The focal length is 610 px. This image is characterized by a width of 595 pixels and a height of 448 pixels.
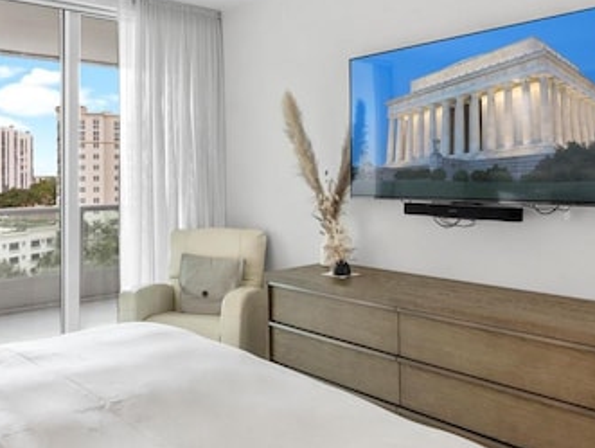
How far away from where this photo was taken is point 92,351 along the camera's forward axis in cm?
219

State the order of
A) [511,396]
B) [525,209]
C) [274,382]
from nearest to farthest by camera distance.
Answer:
[274,382], [511,396], [525,209]

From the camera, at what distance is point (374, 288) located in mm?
3020

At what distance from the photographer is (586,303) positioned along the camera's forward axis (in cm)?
266

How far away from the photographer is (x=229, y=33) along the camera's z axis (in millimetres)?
4346

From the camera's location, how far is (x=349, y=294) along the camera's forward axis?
2.97 metres

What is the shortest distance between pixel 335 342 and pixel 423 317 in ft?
1.74

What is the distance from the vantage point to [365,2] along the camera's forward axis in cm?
345

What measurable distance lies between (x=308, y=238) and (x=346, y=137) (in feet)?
2.32

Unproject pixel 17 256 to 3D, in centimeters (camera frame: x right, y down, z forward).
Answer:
(-177, 20, 376)

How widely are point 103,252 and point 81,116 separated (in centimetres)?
93

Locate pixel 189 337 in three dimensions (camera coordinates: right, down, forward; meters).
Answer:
(-0.42, 0.43, 2.40)

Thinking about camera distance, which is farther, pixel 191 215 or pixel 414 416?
pixel 191 215

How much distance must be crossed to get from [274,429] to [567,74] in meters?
1.87

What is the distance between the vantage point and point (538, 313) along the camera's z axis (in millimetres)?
2470

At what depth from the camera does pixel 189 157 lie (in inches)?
166

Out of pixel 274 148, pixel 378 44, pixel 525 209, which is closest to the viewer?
pixel 525 209

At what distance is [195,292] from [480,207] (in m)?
1.75

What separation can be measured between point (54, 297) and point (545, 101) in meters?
3.07

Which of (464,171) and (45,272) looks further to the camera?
(45,272)

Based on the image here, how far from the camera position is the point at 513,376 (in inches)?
95.5

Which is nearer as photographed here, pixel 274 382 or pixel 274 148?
pixel 274 382

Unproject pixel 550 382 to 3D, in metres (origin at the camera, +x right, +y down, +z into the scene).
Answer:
(0.88, 0.55, 2.32)
